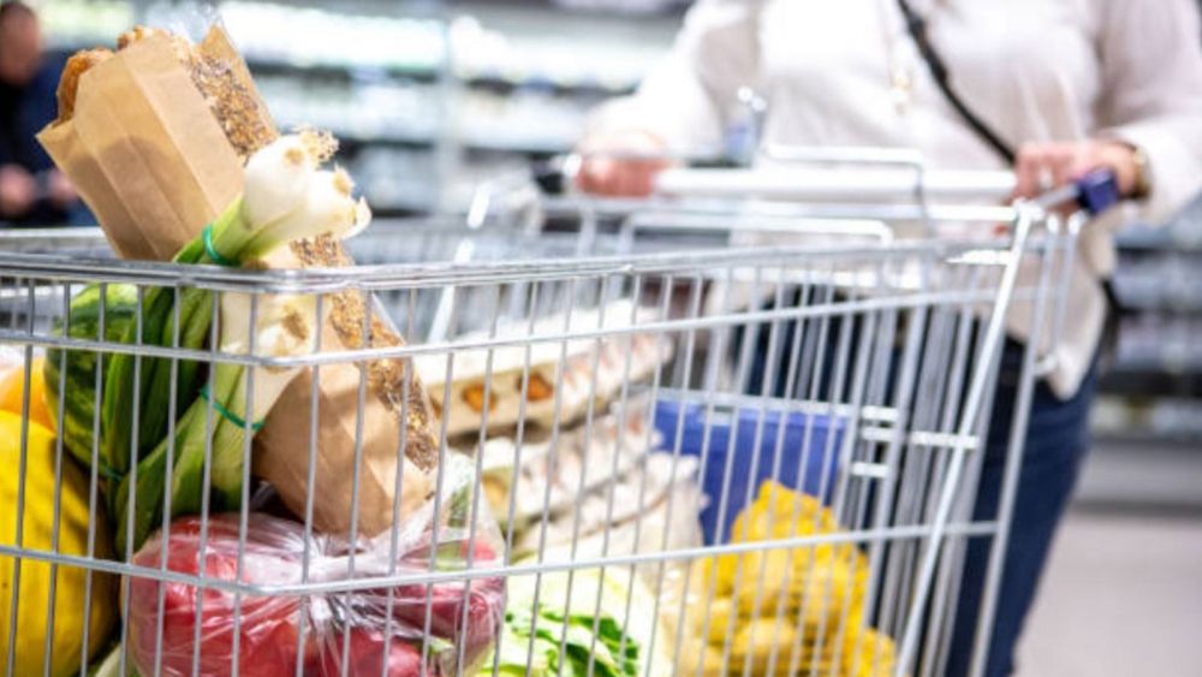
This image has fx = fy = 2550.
The camera's distance to the cart handle seen at x=879, y=184 comes out to 2.69 m.
The yellow fruit seen at x=762, y=642 sits 2.30 m from the camera.
The brown paper bag seen at x=172, y=200 sits 1.93 m from the camera.
